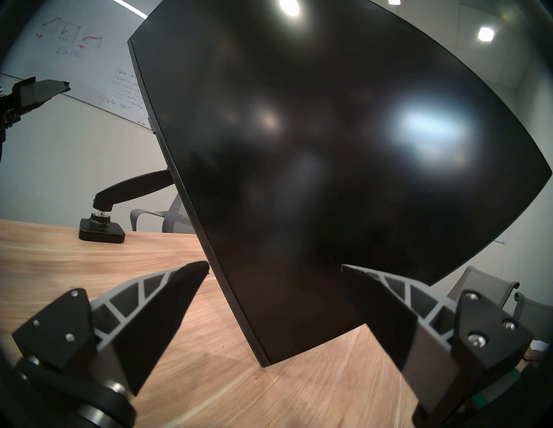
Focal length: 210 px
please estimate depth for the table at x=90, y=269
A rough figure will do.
0.29 meters
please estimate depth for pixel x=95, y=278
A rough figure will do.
0.28 meters
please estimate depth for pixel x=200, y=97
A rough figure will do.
0.30 meters
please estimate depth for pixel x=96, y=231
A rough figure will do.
0.41 meters
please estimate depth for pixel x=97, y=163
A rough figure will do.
1.37 meters
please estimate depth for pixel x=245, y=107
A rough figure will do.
0.27 meters
